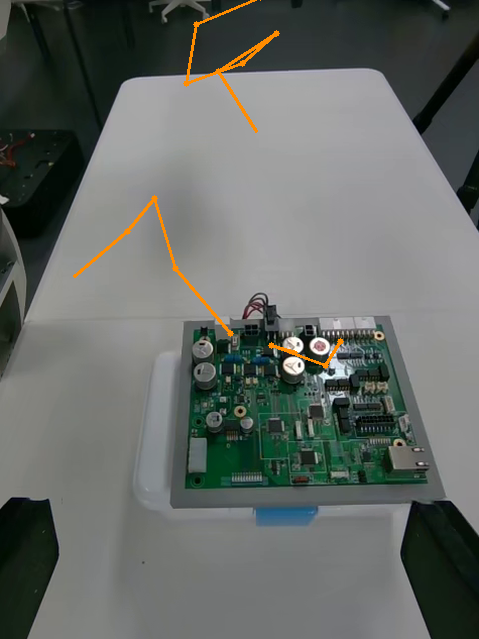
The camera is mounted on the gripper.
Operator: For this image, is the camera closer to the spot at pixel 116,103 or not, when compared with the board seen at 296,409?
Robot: no
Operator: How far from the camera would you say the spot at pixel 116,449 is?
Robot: approx. 43.2cm
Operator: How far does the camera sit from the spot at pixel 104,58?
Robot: approx. 328.8cm
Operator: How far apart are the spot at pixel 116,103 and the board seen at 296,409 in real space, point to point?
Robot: approx. 102.0cm
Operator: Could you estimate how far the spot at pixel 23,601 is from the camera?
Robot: approx. 7.8cm
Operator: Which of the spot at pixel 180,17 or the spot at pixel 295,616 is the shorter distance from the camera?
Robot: the spot at pixel 295,616
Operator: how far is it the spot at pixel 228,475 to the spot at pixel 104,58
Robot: approx. 395.5cm
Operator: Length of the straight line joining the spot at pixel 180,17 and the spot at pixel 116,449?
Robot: approx. 472.4cm
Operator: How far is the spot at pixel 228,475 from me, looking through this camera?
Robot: approx. 28.7cm
